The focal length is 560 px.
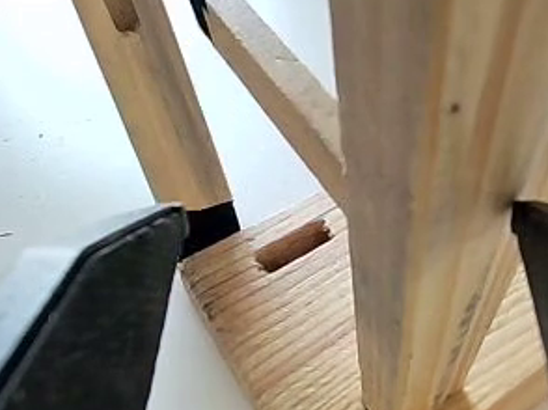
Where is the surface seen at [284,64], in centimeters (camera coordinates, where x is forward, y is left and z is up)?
(19.7, -0.4, 4.9)

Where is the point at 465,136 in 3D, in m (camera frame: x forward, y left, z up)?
(0.077, -0.027, 0.010)

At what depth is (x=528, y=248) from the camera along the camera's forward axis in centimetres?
8.9

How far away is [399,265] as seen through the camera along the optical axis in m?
0.103

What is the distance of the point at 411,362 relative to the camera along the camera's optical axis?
0.451ft

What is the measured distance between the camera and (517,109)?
77 mm

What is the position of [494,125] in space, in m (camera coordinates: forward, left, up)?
(0.078, -0.032, 0.012)

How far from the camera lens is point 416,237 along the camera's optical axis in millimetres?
94

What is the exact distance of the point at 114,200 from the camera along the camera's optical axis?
32.9cm

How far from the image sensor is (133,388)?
0.088m

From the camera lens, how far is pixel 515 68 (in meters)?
0.071

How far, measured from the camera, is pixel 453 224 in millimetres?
94
